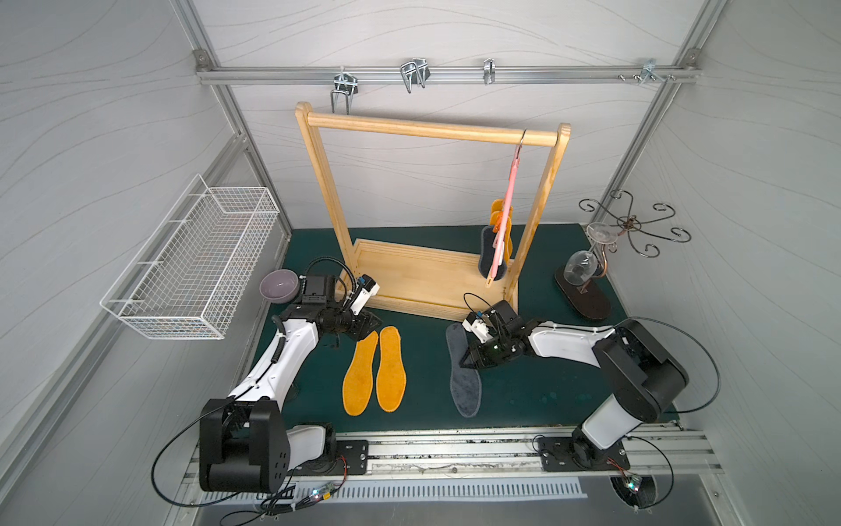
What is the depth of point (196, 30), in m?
0.745
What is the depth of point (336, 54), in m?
0.805
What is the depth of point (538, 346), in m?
0.660
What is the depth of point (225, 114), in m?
0.887
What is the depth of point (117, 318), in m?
0.546
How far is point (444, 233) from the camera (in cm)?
122.2
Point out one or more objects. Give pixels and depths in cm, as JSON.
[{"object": "aluminium base rail", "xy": [481, 456], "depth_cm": 76.6}, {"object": "purple bowl", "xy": [278, 286], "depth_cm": 102.5}, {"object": "wine glass", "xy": [580, 268], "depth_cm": 87.0}, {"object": "metal glass holder stand", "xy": [591, 299], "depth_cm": 102.6}, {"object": "aluminium top rail", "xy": [210, 71], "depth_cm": 78.5}, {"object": "white wire basket", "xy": [213, 261], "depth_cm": 72.6}]
